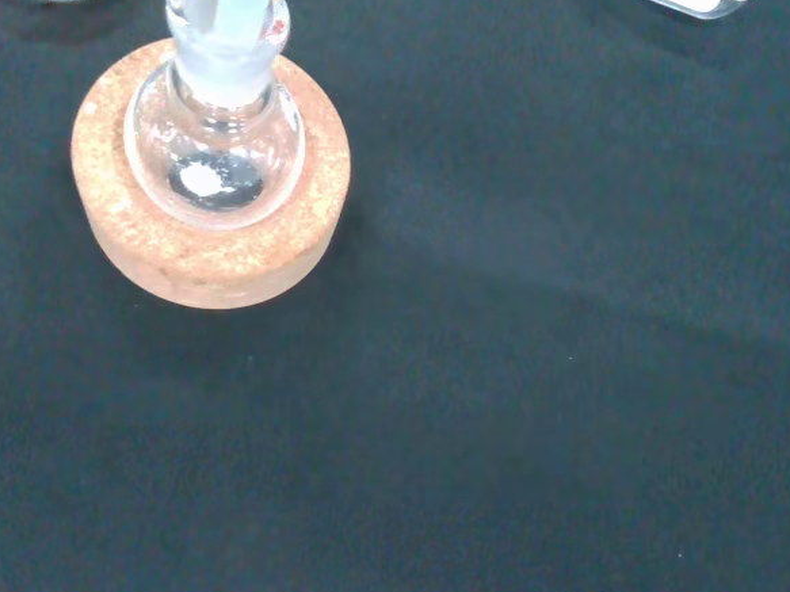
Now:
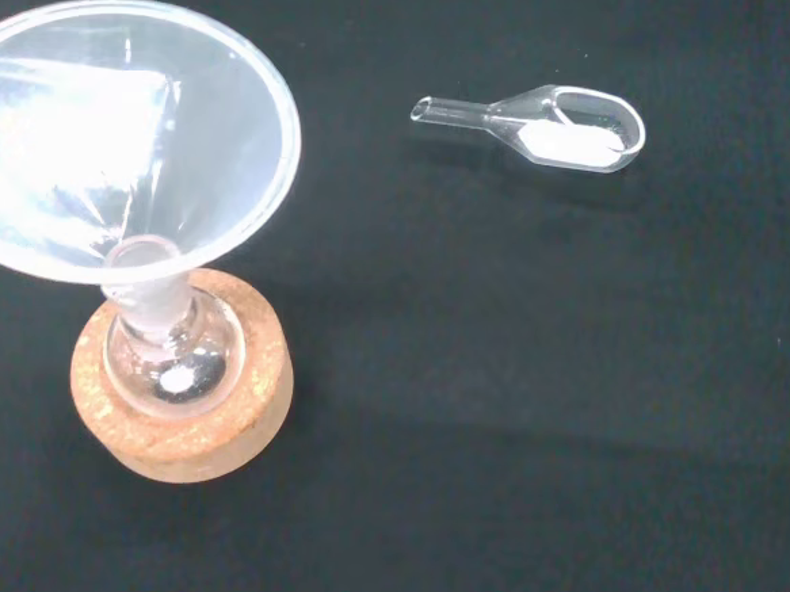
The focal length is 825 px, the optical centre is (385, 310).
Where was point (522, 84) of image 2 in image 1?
out of view
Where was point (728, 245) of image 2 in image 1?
out of view
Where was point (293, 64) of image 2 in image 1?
out of view
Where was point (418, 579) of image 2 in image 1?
[473, 448]
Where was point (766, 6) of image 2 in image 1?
out of view
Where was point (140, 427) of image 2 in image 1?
[168, 232]
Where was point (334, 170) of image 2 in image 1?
out of view
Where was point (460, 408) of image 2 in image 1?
[527, 264]
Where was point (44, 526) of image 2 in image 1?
[20, 339]
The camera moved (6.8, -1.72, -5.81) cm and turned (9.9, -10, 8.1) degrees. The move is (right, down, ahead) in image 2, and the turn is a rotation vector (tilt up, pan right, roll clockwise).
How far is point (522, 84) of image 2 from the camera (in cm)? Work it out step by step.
In image 1: out of view, so can't triangulate
Estimated depth ≈ 40.9 cm
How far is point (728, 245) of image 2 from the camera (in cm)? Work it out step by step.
In image 1: out of view, so can't triangulate
Estimated depth ≈ 36.3 cm
